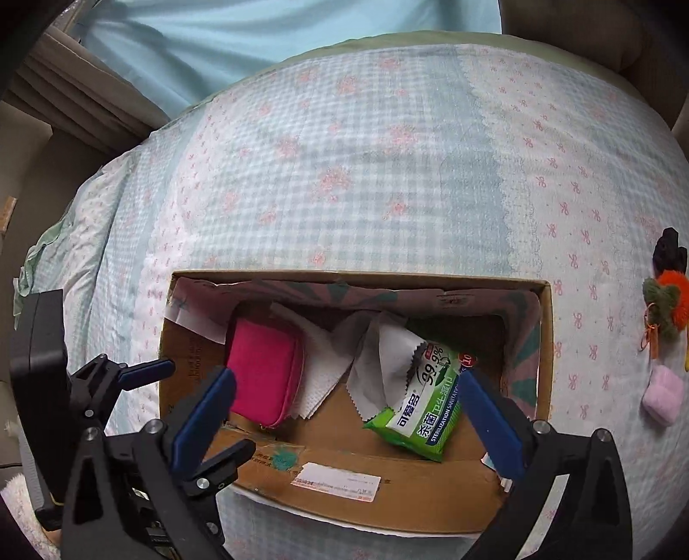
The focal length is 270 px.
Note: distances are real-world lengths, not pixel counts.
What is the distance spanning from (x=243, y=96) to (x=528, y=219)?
1.930 ft

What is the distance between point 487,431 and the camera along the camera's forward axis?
0.078 metres

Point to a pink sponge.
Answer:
[663,394]

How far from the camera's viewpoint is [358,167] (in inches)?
11.53

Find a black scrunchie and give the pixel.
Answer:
[667,254]

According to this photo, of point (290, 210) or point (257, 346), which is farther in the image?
point (290, 210)

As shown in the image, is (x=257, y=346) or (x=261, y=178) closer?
(x=257, y=346)

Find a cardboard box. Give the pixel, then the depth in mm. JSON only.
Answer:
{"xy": [543, 344], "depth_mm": 119}

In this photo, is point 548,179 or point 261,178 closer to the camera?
point 548,179

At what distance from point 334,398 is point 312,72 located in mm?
540

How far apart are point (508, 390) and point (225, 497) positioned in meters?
0.366

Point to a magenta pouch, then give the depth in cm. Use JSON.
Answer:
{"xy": [264, 370], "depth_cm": 22.6}

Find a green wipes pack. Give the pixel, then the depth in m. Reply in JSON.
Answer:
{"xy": [424, 409], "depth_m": 0.179}

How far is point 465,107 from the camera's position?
0.856 feet

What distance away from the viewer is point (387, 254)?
260 millimetres

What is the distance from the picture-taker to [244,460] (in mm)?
130

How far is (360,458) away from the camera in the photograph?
20.4cm

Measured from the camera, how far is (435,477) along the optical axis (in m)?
0.164

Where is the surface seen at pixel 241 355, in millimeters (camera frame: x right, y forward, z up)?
(-97, 231, -58)

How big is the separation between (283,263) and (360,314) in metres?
0.118

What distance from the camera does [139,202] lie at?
497 mm

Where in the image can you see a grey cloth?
(379,357)

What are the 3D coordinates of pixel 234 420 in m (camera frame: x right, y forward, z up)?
(-0.132, 0.271, -0.152)
